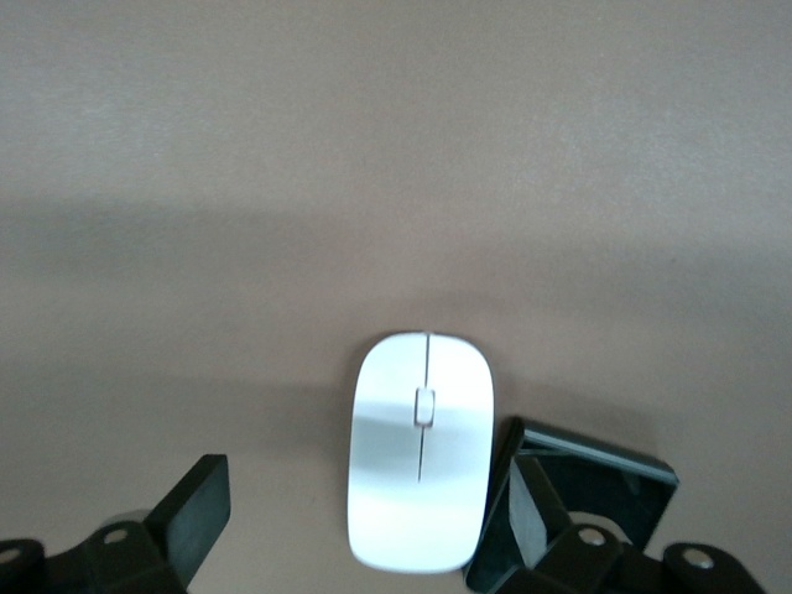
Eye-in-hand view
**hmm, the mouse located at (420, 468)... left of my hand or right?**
right

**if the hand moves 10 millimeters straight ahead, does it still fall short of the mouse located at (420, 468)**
Yes.

